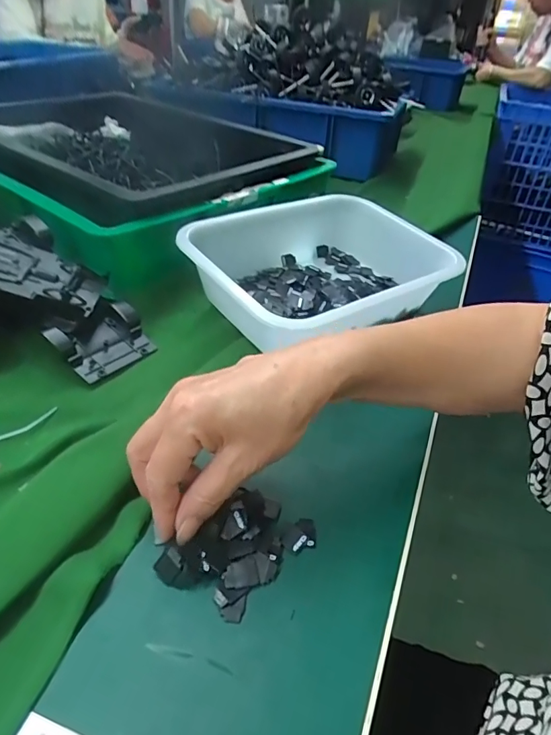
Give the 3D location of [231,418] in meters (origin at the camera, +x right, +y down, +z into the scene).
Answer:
(-0.023, 0.027, 0.244)

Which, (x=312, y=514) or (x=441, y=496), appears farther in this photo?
(x=441, y=496)

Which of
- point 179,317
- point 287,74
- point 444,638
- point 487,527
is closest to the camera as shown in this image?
point 179,317

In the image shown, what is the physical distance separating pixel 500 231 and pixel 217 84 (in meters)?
1.20

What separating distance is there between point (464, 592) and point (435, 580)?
6.4 centimetres

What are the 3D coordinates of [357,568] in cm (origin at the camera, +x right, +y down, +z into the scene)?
(4.7, 11.7, 27.5)

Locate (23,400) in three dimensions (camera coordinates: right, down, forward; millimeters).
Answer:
(-192, 25, 360)

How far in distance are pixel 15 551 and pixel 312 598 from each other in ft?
0.54

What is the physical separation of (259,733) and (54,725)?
0.09m

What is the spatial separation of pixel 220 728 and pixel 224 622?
4.5 centimetres

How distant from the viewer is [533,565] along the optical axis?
3.465 ft

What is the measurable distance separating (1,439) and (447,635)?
981 millimetres

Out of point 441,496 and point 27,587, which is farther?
point 441,496

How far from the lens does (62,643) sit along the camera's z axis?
229 millimetres

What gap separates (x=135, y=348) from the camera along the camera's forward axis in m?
0.41

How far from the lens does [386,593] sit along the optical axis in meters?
0.26

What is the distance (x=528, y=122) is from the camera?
1500 millimetres

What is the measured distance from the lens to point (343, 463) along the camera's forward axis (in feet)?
1.08

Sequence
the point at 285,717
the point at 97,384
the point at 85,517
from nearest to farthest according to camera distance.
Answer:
the point at 285,717 < the point at 85,517 < the point at 97,384

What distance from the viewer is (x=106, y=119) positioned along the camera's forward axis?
0.80m

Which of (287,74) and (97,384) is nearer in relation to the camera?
(97,384)

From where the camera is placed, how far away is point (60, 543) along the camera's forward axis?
26.5 centimetres

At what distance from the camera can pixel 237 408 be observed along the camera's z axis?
24.4cm
